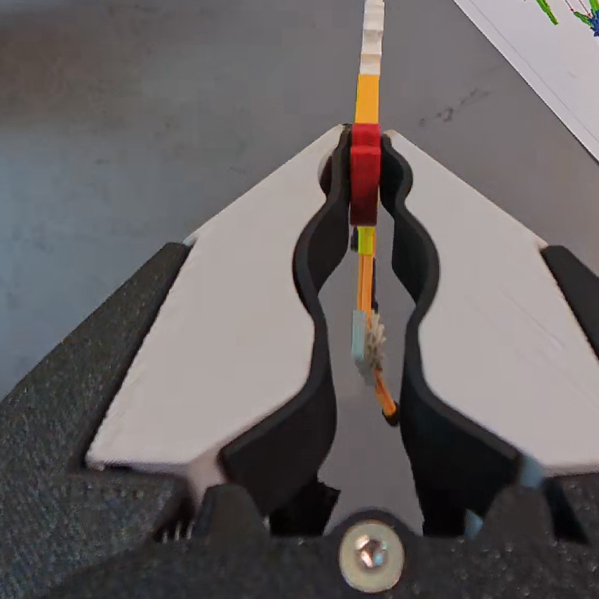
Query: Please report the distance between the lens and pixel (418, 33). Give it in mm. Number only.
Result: 257
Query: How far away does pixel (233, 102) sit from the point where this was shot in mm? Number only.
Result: 290
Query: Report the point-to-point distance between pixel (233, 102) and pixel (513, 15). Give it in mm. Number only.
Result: 149
